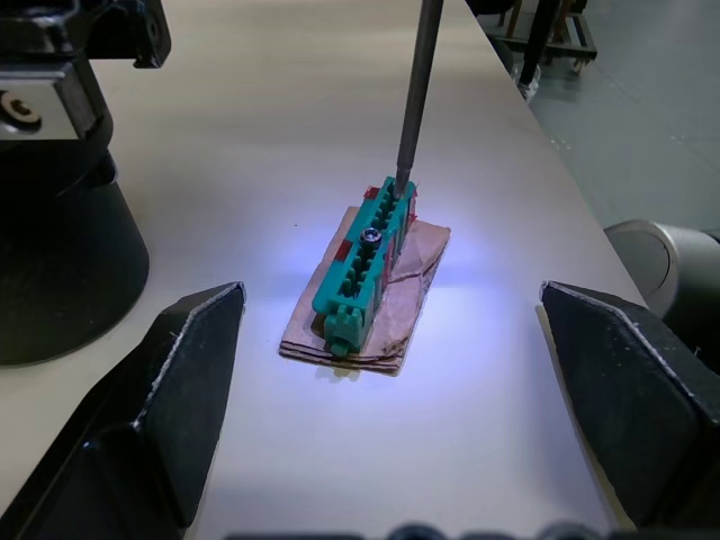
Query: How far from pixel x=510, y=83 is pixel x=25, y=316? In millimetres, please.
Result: roughly 184 millimeters
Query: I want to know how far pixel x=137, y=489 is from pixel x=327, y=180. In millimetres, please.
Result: roughly 97 millimeters
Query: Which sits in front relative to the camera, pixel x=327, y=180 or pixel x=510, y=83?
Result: pixel x=327, y=180
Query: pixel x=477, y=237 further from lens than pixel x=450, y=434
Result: yes
